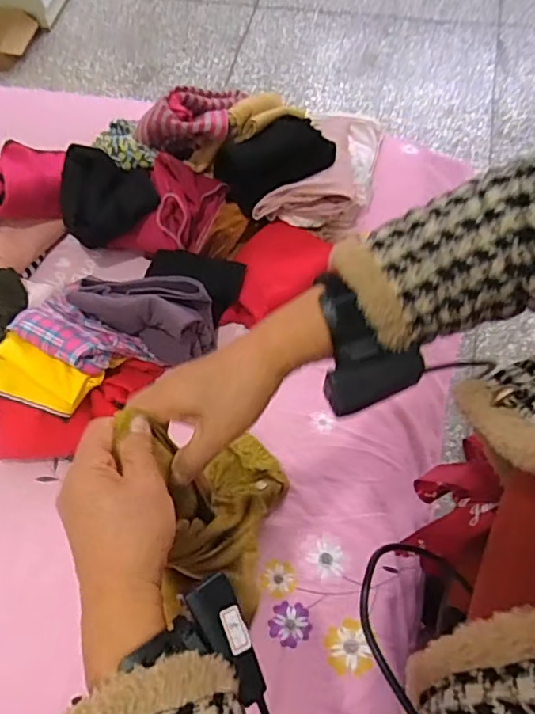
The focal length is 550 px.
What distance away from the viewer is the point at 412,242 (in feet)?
1.19

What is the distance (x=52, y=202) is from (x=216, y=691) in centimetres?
92.9

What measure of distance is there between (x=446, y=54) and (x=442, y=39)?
0.08 metres

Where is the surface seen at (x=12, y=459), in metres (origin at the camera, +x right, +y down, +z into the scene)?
(-0.395, 0.158, 0.856)

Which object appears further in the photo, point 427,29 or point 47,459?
point 427,29

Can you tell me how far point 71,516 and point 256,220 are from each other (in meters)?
0.76

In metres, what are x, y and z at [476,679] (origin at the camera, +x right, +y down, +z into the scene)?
(0.098, 0.150, 0.258)

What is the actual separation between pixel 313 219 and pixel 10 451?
0.64 m

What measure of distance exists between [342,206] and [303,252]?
0.13m

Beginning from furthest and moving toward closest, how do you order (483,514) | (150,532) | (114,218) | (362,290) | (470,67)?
(470,67), (114,218), (483,514), (362,290), (150,532)

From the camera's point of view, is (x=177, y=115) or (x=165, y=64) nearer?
(x=177, y=115)

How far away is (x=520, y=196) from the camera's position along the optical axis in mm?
348

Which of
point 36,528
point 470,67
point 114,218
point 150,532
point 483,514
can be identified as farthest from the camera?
point 470,67

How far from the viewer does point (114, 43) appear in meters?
2.13

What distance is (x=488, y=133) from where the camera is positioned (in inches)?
67.40

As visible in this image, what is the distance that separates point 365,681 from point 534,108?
1.72m

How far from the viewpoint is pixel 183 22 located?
2.16 metres

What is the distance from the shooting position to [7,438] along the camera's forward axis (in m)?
0.86

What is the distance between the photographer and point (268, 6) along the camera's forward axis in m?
2.17

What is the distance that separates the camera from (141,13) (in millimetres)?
2177

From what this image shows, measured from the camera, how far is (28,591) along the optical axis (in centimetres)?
81.3

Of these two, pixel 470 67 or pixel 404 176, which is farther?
pixel 470 67

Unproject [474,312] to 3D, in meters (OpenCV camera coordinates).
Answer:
(0.141, -0.030, 0.378)
